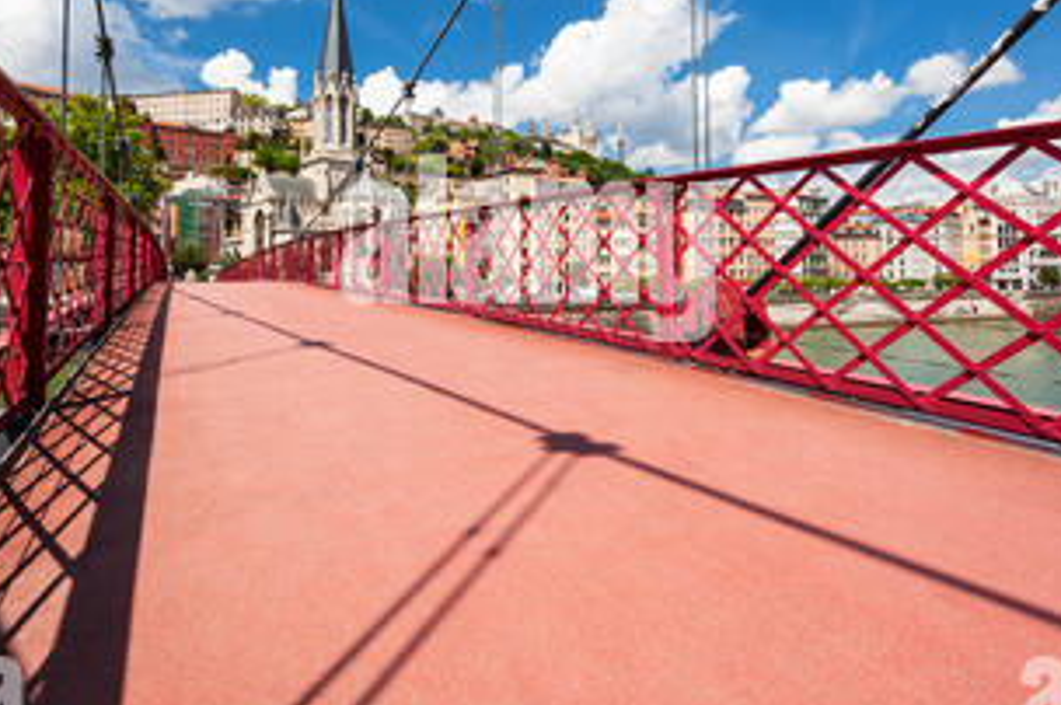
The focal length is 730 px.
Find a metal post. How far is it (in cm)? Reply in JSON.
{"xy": [29, 270], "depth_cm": 308.5}
